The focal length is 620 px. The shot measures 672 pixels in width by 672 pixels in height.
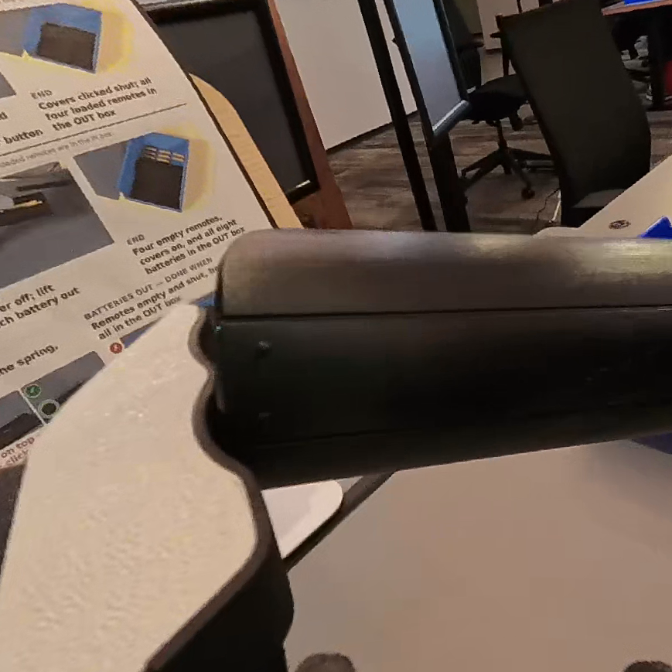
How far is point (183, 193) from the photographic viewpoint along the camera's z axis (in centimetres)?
45.8

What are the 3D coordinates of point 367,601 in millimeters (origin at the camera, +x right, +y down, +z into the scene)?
(27, 181, 435)

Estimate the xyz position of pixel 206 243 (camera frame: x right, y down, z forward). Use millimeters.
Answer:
(-79, -64, 461)

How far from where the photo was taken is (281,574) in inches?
3.07

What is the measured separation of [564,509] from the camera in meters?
0.437

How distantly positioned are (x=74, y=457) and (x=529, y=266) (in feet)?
0.254

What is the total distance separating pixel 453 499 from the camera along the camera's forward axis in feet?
1.599

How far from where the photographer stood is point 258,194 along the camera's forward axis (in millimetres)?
484

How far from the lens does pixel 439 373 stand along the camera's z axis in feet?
0.344

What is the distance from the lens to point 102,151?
43.9 centimetres

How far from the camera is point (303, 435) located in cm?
10.5

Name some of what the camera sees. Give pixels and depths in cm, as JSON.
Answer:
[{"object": "black remote", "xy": [515, 347], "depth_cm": 10.7}, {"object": "desk", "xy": [499, 540], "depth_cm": 43.5}]
